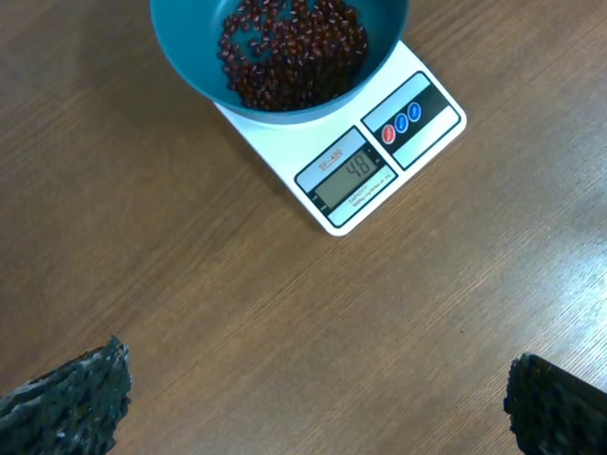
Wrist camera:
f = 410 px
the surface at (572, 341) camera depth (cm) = 32.4
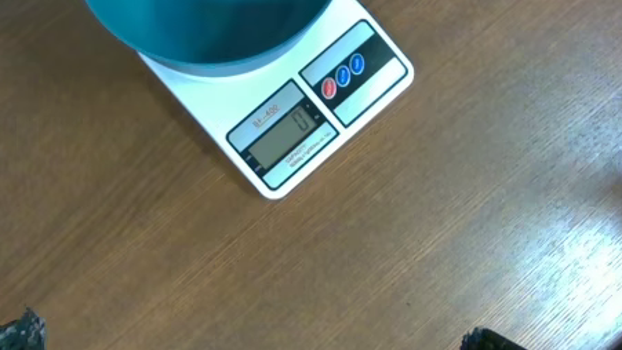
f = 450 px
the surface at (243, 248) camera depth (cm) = 33.8
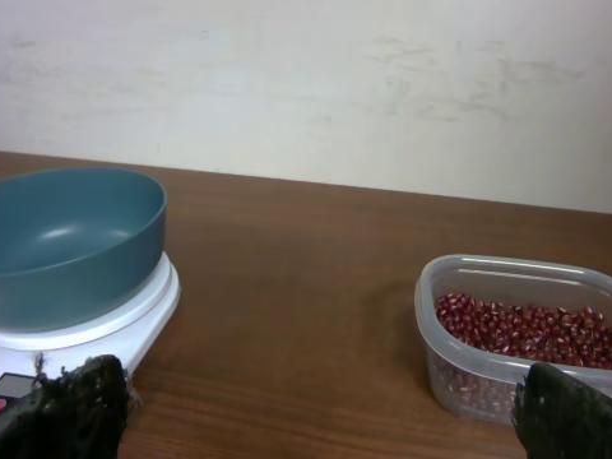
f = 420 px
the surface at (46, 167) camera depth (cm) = 65.5
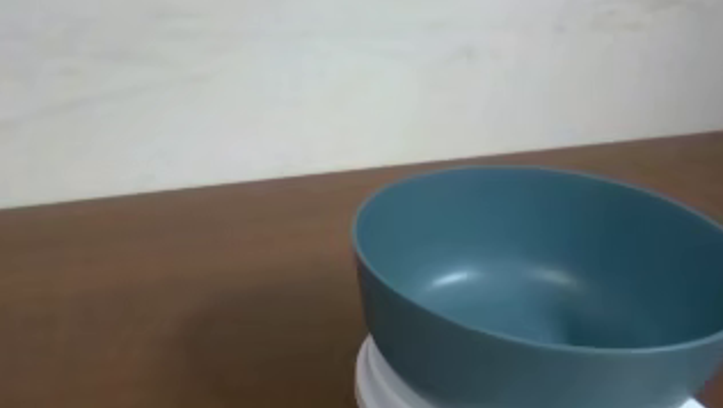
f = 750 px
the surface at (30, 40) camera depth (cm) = 53.6
